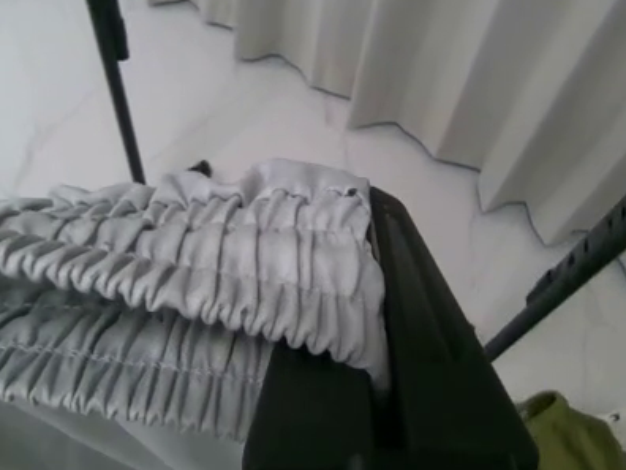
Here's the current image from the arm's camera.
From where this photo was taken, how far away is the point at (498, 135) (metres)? 1.23m
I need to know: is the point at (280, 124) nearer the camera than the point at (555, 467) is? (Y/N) N
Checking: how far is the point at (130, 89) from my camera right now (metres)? 1.38m
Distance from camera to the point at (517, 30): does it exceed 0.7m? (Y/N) Y
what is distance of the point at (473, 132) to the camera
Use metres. 1.26m
